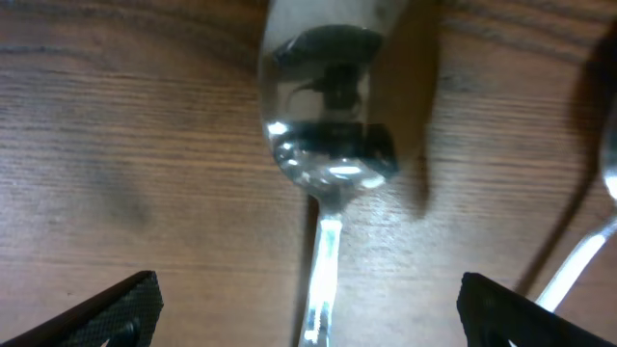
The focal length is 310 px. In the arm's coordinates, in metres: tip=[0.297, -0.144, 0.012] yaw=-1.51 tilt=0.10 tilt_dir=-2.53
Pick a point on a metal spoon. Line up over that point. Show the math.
Metal spoon: pixel (590, 245)
Spot straight below the gripper: (302, 240)
Error right in the picture ≈ 0.109 m
Error up in the picture ≈ -0.005 m
Picture right, in the arm's axes = (cos(yaw), sin(yaw)) = (cos(-1.51), sin(-1.51)) = (0.061, -0.998)
Picture up, in the arm's axes = (-sin(yaw), cos(yaw)) = (0.998, 0.061)
Move = error right × picture right + error up × picture up = 0.109 × (0.061, -0.998) + (-0.005) × (0.998, 0.061) = (0.002, -0.109) m
Goal = tip + move = (0.297, -0.144) + (0.002, -0.109) = (0.299, -0.253) m
Distance to move = √(0.002² + (-0.109)²) = 0.109 m
Lined up before the move (within 0.02 m)? 0.109 ≥ 0.02, so no
